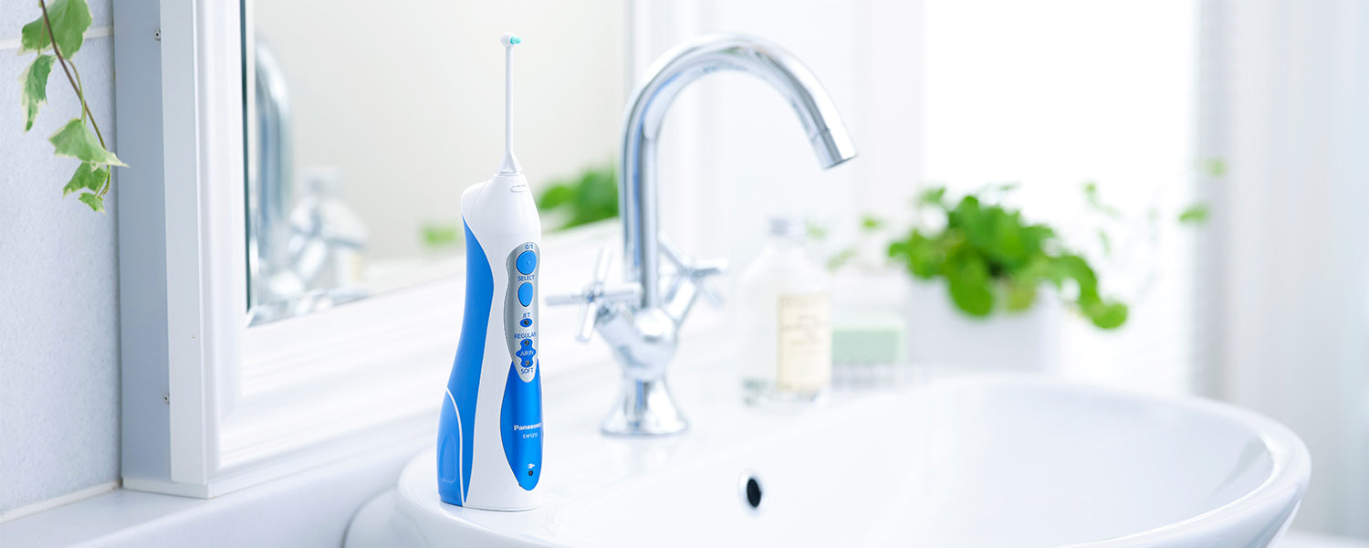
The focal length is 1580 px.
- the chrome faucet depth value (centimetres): 111.8
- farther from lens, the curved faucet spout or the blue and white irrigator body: curved faucet spout
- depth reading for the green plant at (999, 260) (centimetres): 146.9
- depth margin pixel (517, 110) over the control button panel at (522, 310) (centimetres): 45.6
